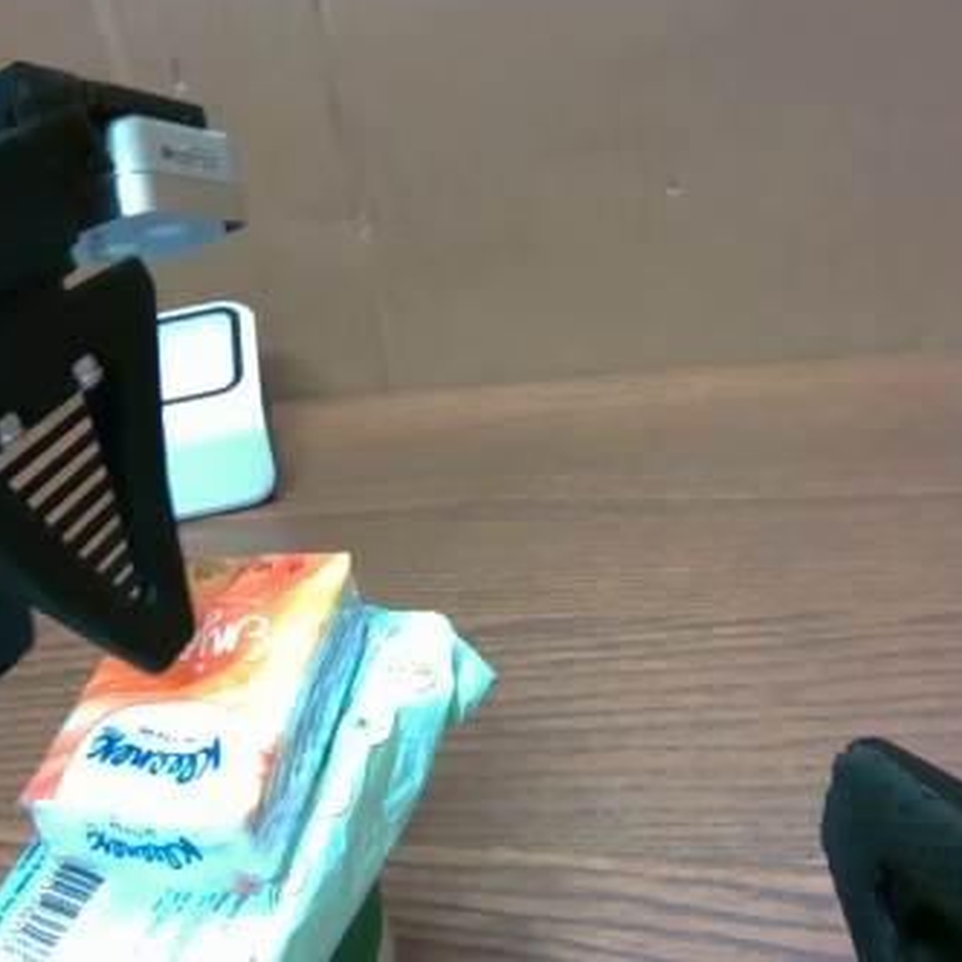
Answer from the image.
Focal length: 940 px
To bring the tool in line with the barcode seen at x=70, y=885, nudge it left.
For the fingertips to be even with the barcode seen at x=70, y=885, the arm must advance 6.0 cm.
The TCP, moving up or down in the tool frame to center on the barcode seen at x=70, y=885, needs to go 8.8 cm down.
